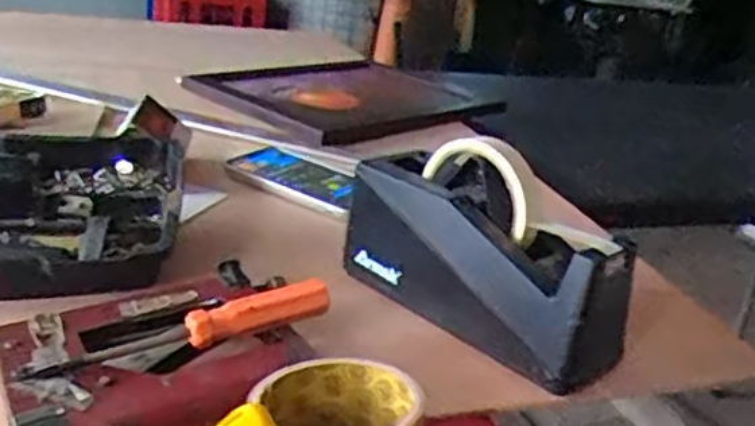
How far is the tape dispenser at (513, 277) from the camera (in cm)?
54.9
